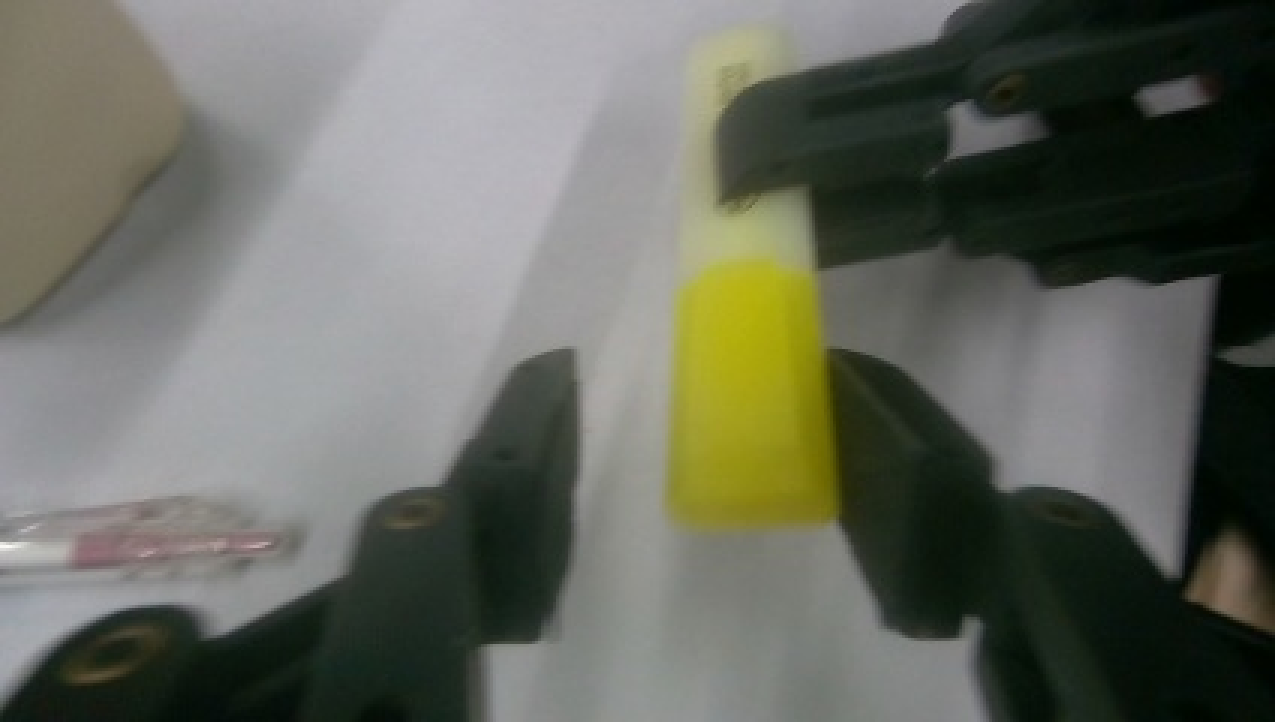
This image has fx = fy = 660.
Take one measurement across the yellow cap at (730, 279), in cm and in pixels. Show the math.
True span ≈ 2.0 cm
Edges: (678, 279), (816, 279)
Apparent span = 816 − 678 = 138 px
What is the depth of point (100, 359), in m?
0.150
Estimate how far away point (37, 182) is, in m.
0.130
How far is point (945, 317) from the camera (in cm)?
17.9
